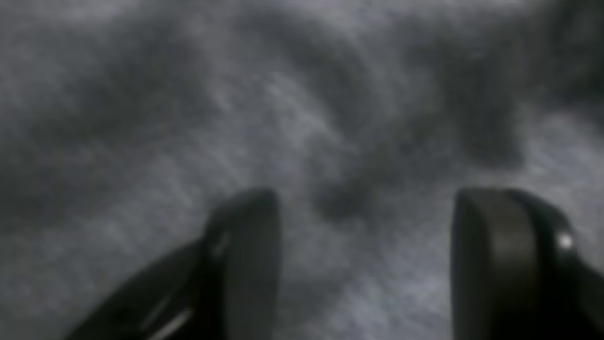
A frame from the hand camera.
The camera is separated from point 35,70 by 5 inches.
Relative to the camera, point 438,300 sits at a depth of 5 inches.
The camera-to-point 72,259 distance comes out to 5 inches.
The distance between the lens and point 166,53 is 5 inches.
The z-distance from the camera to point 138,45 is 5 inches.
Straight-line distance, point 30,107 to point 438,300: 4 inches.
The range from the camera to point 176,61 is 5 inches.
